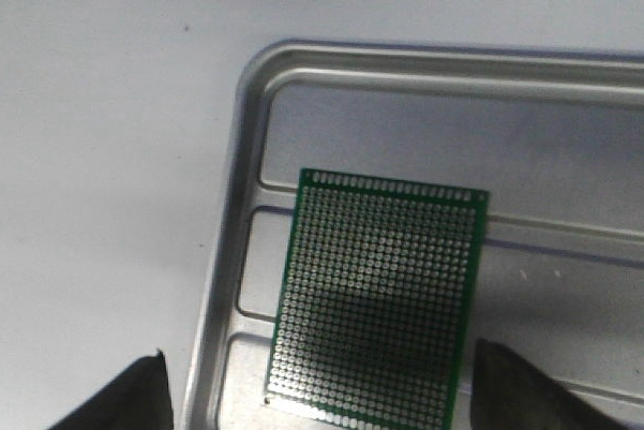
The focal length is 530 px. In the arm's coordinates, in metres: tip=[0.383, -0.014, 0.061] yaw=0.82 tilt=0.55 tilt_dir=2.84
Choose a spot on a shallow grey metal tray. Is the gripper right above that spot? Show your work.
Shallow grey metal tray: pixel (220, 323)
Where the gripper would land: (367, 366)
Offset right in the picture ≈ -0.050 m
Offset up in the picture ≈ 0.014 m
Picture right, in the arm's axes = (cos(yaw), sin(yaw)) = (cos(0.82), sin(0.82)) = (0.682, 0.731)
Picture up, in the arm's axes = (-sin(yaw), cos(yaw)) = (-0.731, 0.682)
Move = offset right × picture right + offset up × picture up = -0.050 × (0.682, 0.731) + 0.014 × (-0.731, 0.682) = (-0.044, -0.027) m
Target = tip + move = (0.383, -0.014) + (-0.044, -0.027) = (0.339, -0.041) m
Distance to move = √((-0.044)² + (-0.027)²) = 0.052 m
Lined up (within 0.02 m)? 0.052 ≥ 0.02, so no
